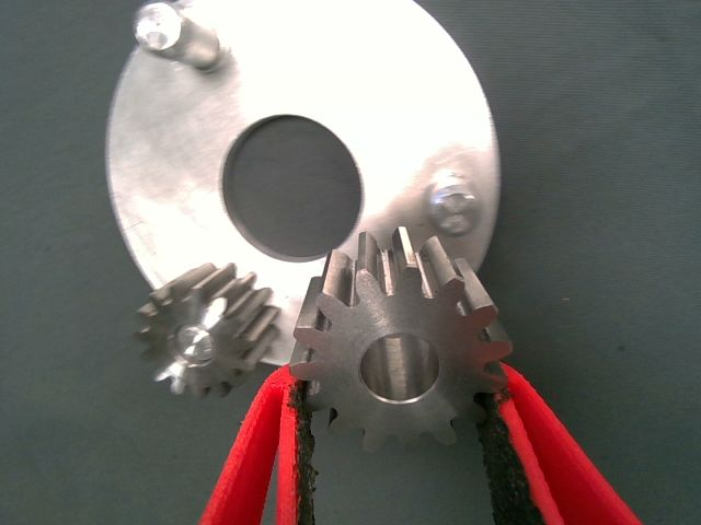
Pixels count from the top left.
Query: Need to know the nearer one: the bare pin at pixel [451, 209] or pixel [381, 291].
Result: Pretty sure it's pixel [381, 291].
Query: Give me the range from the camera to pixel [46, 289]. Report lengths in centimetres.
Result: Roughly 17.9 centimetres.
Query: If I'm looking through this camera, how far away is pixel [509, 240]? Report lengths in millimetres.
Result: Roughly 142 millimetres from the viewpoint.
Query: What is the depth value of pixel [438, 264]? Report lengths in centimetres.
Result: Looks like 8.1 centimetres.
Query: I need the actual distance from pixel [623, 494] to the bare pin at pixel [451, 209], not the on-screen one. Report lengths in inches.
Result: They're about 5.4 inches apart.
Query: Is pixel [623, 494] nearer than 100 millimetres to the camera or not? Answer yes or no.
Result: No.
